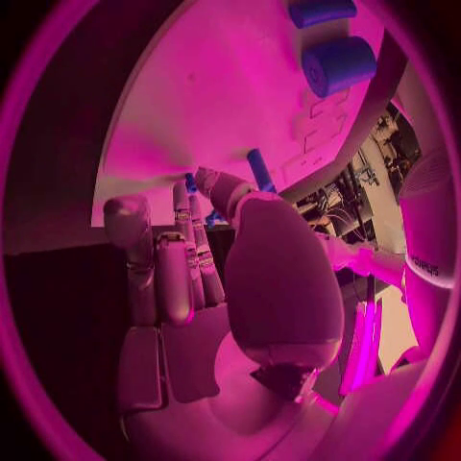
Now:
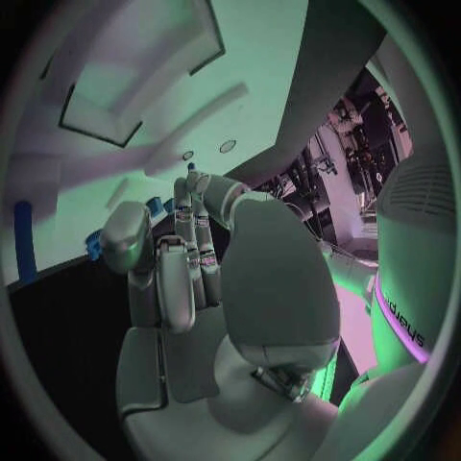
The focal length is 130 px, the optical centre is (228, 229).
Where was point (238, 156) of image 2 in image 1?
[316, 167]
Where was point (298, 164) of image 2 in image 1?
[345, 175]
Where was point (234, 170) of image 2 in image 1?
[308, 177]
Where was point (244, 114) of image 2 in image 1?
[328, 145]
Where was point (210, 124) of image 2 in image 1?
[318, 150]
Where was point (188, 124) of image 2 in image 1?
[312, 149]
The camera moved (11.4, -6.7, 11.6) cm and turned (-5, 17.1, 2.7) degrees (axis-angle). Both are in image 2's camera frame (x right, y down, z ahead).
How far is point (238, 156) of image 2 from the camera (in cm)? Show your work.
In image 1: (316, 167)
Lens distortion: too large to triangulate
Depth ≈ 19.8 cm
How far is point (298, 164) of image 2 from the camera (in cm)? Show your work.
In image 1: (345, 175)
Lens distortion: too large to triangulate
Depth ≈ 50.2 cm
